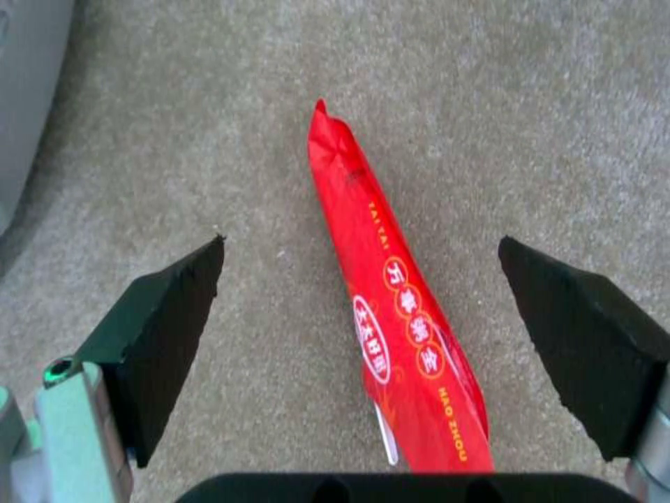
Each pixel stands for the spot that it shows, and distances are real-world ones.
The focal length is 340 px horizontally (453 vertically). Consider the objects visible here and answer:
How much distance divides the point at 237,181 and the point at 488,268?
7.58 inches

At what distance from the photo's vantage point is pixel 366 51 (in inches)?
10.69

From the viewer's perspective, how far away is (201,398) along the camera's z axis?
0.794 feet

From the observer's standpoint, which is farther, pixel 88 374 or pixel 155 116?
pixel 155 116

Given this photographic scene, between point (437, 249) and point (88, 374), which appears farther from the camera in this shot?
point (437, 249)

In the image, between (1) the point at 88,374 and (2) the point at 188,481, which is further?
(2) the point at 188,481

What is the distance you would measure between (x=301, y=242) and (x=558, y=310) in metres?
0.18

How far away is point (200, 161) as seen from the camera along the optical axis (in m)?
0.27

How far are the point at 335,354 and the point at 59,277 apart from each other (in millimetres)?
224

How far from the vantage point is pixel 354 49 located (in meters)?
0.27

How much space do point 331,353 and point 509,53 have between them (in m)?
0.22

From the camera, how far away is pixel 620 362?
75mm

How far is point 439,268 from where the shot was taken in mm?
242

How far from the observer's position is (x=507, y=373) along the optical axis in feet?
0.75

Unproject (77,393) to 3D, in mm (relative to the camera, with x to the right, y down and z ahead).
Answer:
(-49, 20, 63)

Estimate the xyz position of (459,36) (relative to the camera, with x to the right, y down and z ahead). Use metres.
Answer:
(0.098, -0.128, 0.268)

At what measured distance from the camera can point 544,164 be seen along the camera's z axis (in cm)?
24.9

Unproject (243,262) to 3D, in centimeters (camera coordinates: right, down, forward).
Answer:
(-7.0, 0.6, 25.5)

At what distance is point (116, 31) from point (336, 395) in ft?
0.96

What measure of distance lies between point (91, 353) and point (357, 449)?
193mm

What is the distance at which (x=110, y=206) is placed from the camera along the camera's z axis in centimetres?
27.0
